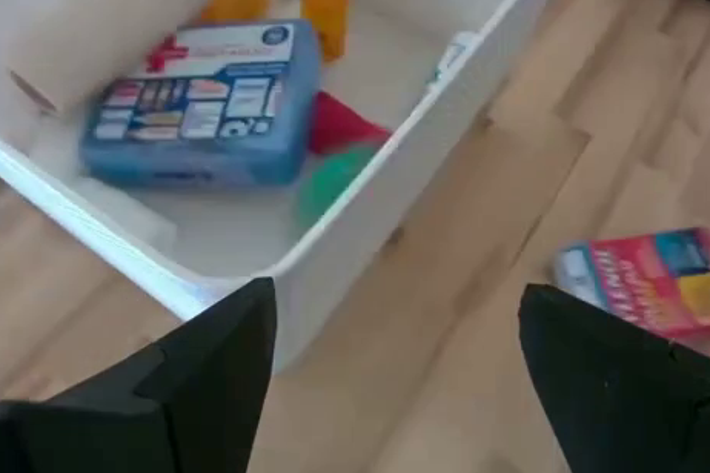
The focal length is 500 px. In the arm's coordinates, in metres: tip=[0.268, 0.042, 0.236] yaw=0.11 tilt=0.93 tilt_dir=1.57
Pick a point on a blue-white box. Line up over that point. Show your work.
Blue-white box: pixel (203, 102)
Going straight down, the gripper lands at: (317, 449)
Offset right in the picture ≈ -0.093 m
Offset up in the picture ≈ 0.212 m
Picture right, in the arm's axes = (cos(yaw), sin(yaw)) = (cos(0.11), sin(0.11)) = (0.994, 0.110)
Picture up, in the arm's axes = (-sin(yaw), cos(yaw)) = (-0.110, 0.994)
Move = offset right * picture right + offset up * picture up = -0.093 * (0.994, 0.110) + 0.212 * (-0.110, 0.994) = (-0.116, 0.200) m
Target = tip + move = (0.268, 0.042) + (-0.116, 0.200) = (0.152, 0.242) m
Length of the move = sqrt((-0.116)^2 + 0.200^2) = 0.231 m
Lined up before moving (within 0.02 m)? 0.231 >= 0.02, so no
